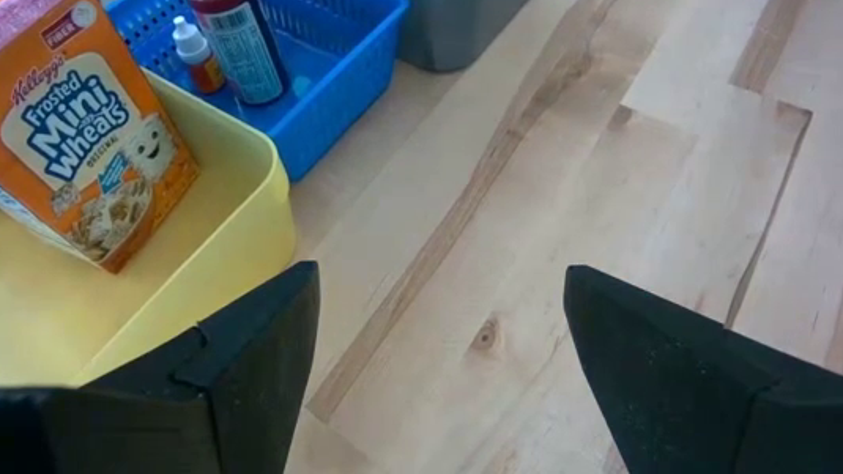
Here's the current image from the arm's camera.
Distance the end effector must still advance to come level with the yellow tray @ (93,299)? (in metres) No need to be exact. 0.12 m.
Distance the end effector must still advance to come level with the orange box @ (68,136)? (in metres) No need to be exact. 0.10 m.
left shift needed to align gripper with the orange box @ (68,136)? Yes.
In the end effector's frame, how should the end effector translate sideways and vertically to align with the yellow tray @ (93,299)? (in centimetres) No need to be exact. Left by 16 cm, down by 8 cm.
